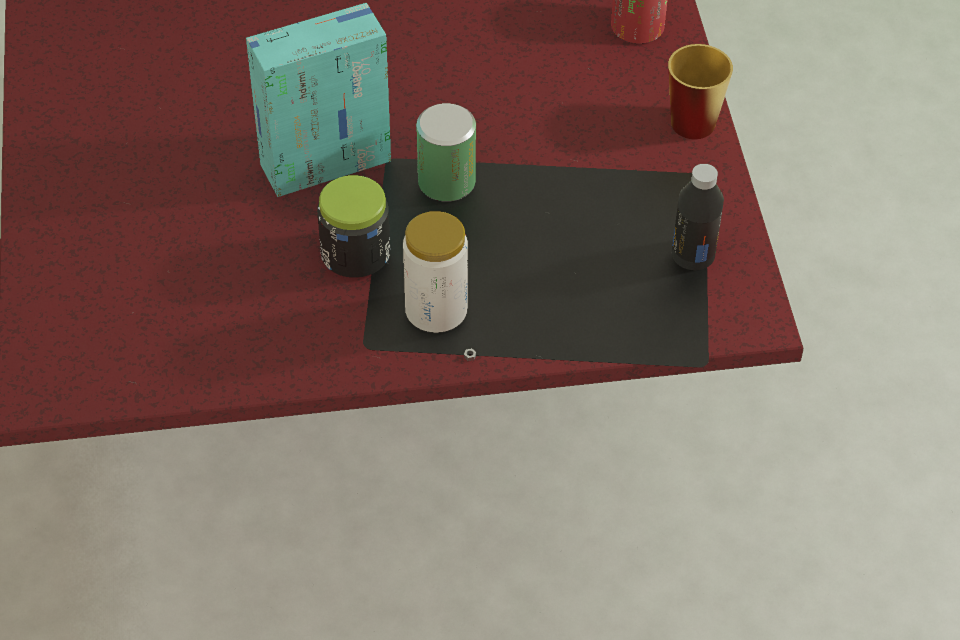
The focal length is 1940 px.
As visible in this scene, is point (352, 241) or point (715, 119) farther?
point (715, 119)

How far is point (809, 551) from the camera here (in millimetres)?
3115

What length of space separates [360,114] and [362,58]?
0.09 metres

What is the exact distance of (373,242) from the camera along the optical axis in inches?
92.75

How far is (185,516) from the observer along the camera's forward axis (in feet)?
10.32

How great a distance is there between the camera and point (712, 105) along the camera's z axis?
2.50 meters

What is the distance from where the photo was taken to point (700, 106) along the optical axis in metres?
2.50

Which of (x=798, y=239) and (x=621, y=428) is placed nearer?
(x=621, y=428)

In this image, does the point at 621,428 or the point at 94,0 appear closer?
the point at 94,0

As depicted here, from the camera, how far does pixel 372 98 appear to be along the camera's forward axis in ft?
7.96

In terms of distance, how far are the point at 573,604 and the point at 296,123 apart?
3.339 feet

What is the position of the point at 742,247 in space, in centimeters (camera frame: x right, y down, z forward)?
(33.0, -9.1, 243.9)

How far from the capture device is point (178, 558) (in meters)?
3.10

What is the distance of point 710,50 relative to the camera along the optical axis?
2522 millimetres

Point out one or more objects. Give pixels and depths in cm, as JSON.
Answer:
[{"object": "cup", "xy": [697, 88], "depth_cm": 247.0}, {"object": "box", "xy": [320, 98], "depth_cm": 238.8}]

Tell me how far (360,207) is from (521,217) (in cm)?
23.6

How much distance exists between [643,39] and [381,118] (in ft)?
1.39

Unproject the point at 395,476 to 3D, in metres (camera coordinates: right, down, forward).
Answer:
(-0.139, 0.258, 3.200)
